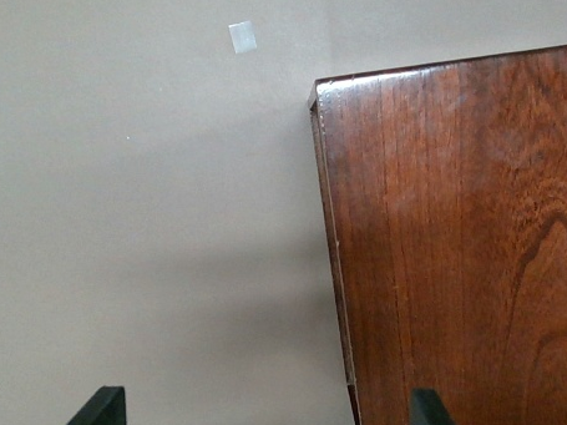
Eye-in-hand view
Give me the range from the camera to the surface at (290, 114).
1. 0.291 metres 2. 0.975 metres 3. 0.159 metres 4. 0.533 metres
4. 0.533 metres
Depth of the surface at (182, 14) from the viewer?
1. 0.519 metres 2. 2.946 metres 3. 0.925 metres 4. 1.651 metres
1. 0.519 metres
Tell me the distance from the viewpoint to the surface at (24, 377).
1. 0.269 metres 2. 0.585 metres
2. 0.585 metres
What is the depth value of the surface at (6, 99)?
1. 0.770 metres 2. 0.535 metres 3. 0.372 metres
2. 0.535 metres
